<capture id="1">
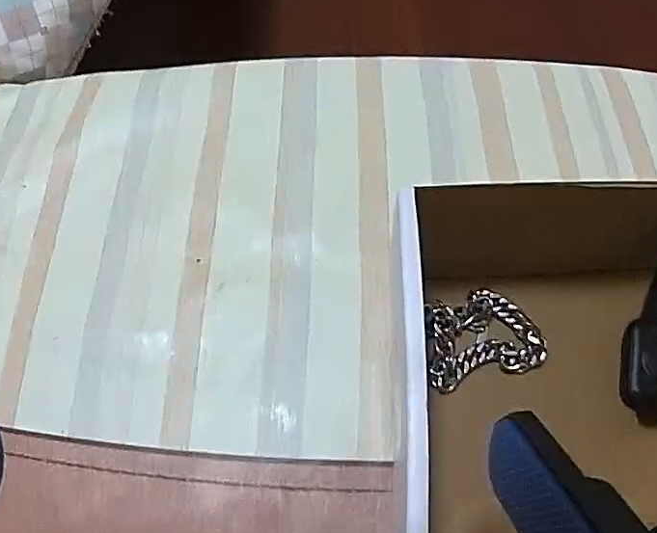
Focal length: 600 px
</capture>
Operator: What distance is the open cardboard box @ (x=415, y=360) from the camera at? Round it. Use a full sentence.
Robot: From the lens, the open cardboard box @ (x=415, y=360) is about 0.17 m away.
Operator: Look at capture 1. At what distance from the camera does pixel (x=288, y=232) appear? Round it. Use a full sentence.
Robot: From where the picture was taken, pixel (x=288, y=232) is about 0.27 m away.
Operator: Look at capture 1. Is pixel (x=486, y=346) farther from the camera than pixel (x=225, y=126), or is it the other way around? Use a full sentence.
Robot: Ranking pixel (x=486, y=346) and pixel (x=225, y=126) by depth, the farther comes out as pixel (x=225, y=126).
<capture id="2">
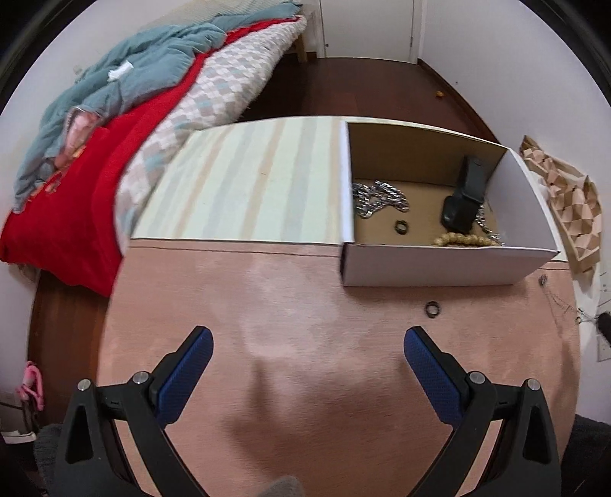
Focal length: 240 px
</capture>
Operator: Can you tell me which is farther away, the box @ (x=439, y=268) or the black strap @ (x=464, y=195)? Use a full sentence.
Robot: Of the box @ (x=439, y=268) and the black strap @ (x=464, y=195), the more distant from the viewpoint is the black strap.
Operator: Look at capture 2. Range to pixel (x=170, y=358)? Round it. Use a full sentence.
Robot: As far as I can tell, pixel (x=170, y=358) is 0.08 m from the camera.
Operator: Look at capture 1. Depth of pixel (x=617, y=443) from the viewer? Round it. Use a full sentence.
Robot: Along the camera's viewing axis, pixel (x=617, y=443) is 0.22 m out.
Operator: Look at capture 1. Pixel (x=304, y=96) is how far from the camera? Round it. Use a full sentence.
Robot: Looking through the camera, pixel (x=304, y=96) is about 0.31 m away.
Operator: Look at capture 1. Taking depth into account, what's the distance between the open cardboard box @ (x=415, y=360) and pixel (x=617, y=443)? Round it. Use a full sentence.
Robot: The Euclidean distance from the open cardboard box @ (x=415, y=360) to pixel (x=617, y=443) measures 0.12 m.
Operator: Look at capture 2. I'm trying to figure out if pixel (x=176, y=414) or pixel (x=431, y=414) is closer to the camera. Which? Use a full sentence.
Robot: Looking at pixel (x=176, y=414) and pixel (x=431, y=414), the camera sits closer to pixel (x=176, y=414).
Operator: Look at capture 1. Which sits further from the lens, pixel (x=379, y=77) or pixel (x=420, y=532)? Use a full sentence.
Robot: As for pixel (x=420, y=532) and pixel (x=379, y=77), the farther away is pixel (x=379, y=77).
